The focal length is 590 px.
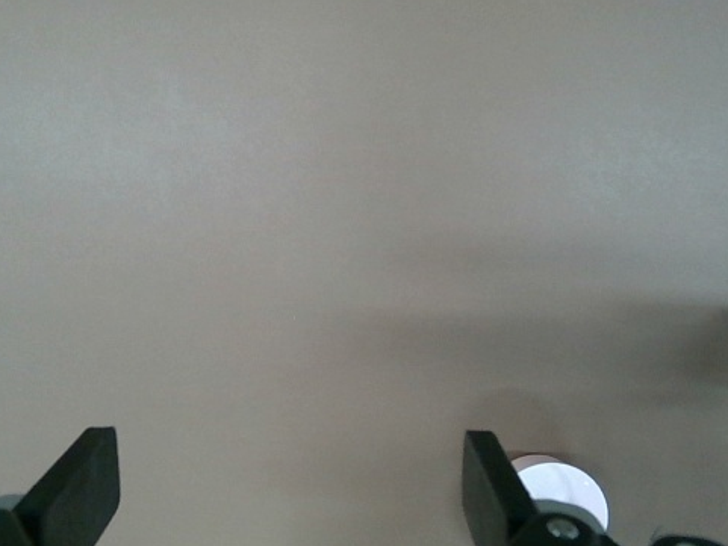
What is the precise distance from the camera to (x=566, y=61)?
1.930ft

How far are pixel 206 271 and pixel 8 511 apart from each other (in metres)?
0.491

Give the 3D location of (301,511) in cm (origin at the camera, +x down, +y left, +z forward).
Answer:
(25.5, 6.7, 63.6)

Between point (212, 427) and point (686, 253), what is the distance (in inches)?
20.69

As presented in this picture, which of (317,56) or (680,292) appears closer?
(317,56)

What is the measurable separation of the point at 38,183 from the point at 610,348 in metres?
0.614

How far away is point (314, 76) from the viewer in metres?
0.572

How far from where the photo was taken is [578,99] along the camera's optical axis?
0.595 metres

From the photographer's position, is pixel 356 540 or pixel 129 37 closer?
pixel 129 37

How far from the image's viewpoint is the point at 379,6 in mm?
567

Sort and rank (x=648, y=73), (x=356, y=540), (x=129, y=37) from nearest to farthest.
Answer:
1. (x=129, y=37)
2. (x=648, y=73)
3. (x=356, y=540)

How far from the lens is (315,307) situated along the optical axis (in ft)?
1.987

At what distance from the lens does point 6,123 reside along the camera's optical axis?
0.556 m

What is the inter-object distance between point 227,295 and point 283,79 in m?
0.226

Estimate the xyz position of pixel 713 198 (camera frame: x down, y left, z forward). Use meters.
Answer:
(-0.077, -0.358, 0.619)

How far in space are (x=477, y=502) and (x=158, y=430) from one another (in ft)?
1.755

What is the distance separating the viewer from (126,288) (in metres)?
0.588

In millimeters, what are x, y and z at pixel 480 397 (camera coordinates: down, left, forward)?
(130, -121, 632)

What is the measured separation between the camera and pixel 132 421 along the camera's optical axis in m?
0.608

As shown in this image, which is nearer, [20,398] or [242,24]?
[242,24]

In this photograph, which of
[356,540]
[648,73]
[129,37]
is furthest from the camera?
[356,540]

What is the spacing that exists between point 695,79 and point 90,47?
1.992ft

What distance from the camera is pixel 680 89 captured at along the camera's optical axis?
601 millimetres
